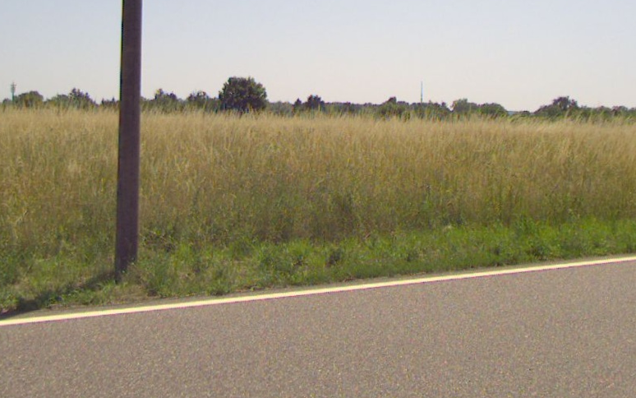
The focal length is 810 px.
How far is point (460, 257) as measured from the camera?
835 cm

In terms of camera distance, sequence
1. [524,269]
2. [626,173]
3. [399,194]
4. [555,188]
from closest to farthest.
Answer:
[524,269] < [399,194] < [555,188] < [626,173]

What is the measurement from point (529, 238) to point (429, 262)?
152 cm

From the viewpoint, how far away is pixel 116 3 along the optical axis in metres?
6.88

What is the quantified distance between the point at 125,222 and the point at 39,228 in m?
1.51

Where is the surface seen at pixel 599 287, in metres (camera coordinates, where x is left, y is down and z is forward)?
(-2.38, 0.71, 7.33)

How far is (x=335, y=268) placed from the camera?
300 inches

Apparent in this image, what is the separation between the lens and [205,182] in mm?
10448

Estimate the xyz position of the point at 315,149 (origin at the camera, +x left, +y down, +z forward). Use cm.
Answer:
(7, -77, 1295)

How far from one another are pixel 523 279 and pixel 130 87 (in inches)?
153

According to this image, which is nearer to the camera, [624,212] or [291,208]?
[291,208]

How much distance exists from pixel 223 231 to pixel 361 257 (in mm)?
1646

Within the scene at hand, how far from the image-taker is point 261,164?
11.2 metres

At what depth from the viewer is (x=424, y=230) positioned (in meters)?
9.42

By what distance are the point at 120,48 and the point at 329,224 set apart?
139 inches

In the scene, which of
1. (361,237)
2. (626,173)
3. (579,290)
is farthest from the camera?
(626,173)

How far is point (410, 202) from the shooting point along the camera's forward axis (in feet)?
34.0

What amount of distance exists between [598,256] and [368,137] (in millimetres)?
4829

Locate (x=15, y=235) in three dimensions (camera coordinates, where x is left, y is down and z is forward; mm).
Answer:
(2999, 360, 7810)

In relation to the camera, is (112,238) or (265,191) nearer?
(112,238)

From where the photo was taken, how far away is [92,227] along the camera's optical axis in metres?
8.47

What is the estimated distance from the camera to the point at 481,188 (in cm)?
1095

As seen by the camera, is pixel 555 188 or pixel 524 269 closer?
pixel 524 269
